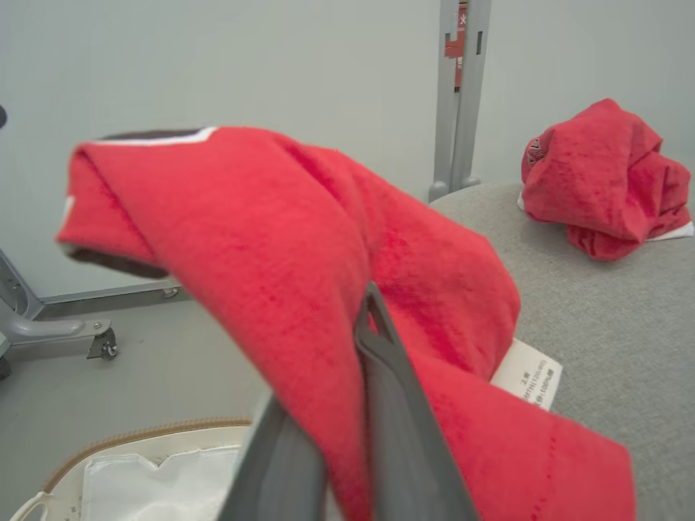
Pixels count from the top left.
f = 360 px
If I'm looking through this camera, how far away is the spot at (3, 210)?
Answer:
About 666 millimeters from the camera.
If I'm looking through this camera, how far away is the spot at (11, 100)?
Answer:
About 558 millimeters from the camera.
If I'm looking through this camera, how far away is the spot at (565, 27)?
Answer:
About 592 millimeters from the camera.
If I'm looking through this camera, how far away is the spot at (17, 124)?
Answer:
About 582 millimeters from the camera.
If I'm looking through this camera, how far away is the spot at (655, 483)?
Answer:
About 175 millimeters from the camera.
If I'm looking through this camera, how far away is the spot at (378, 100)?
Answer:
About 635 millimeters from the camera.
